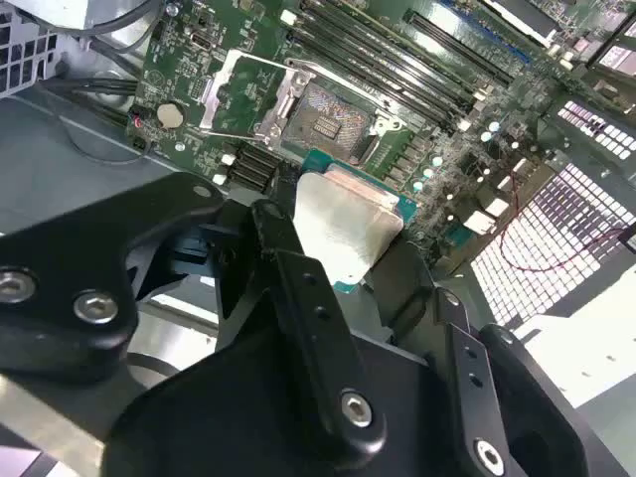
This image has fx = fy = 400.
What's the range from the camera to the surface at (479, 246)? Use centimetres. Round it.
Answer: 34 centimeters
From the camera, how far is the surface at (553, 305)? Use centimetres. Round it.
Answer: 25 centimeters
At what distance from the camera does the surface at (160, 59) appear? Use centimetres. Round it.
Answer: 29 centimeters
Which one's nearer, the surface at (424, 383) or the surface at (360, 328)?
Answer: the surface at (424, 383)
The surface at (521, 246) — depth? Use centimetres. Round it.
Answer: 30 centimeters
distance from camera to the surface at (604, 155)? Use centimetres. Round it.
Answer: 25 centimeters
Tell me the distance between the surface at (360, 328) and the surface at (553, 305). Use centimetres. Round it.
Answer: 13 centimeters
